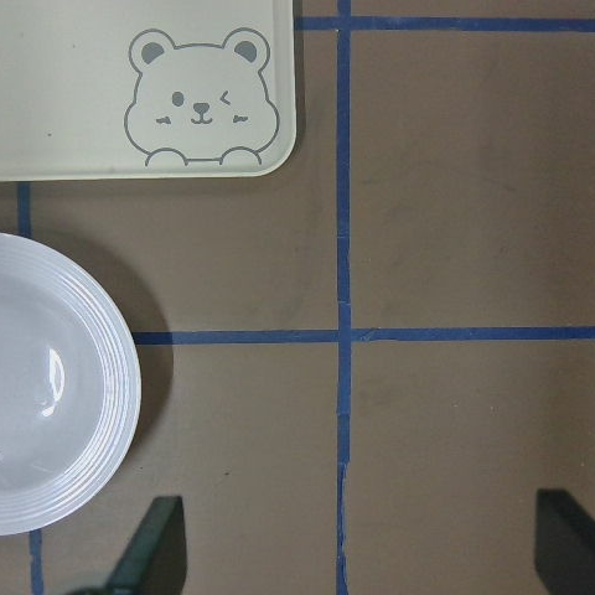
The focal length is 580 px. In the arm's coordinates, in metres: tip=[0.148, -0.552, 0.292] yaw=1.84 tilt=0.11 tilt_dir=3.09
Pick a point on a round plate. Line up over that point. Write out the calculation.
Round plate: pixel (0, 386)
Where the gripper would land: (317, 367)
Gap right in the image ~ -0.247 m
Gap up in the image ~ -0.009 m
Image right, in the arm's axes = (cos(yaw), sin(yaw)) = (cos(1.84), sin(1.84)) = (-0.266, 0.964)
Image up, in the arm's axes = (-sin(yaw), cos(yaw)) = (-0.964, -0.266)
Move = gap right * image right + gap up * image up = -0.247 * (-0.266, 0.964) + (-0.009) * (-0.964, -0.266) = (0.074, -0.236) m
New position = tip + move = (0.148, -0.552) + (0.074, -0.236) = (0.222, -0.788) m
Distance to move = sqrt(0.074**2 + (-0.236)**2) = 0.247 m
Lined up already (within 0.02 m)? 0.247 >= 0.02, so no
